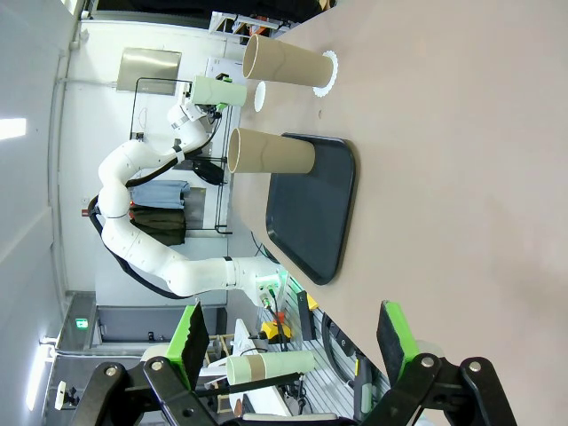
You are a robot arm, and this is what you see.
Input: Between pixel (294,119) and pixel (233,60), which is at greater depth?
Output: pixel (233,60)
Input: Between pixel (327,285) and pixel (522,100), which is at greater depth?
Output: pixel (327,285)
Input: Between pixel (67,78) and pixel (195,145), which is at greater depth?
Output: pixel (67,78)
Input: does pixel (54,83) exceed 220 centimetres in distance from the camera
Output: yes
